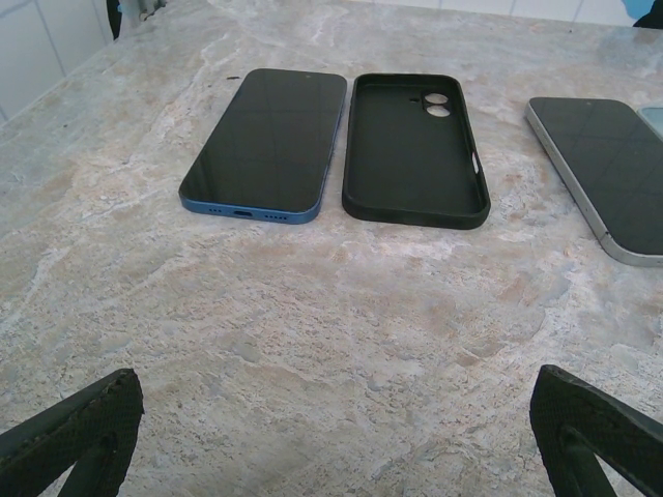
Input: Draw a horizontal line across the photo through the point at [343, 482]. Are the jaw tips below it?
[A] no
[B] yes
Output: [A]
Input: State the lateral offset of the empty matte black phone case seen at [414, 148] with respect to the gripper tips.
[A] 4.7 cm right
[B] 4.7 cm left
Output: [A]
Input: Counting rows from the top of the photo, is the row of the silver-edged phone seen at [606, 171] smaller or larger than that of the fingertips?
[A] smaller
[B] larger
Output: [A]
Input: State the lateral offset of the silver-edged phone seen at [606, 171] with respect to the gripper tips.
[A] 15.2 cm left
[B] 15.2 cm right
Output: [B]
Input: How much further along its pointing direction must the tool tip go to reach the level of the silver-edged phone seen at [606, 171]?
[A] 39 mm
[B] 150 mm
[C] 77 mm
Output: [B]
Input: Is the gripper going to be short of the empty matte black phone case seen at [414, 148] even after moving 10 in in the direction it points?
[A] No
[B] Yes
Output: [A]
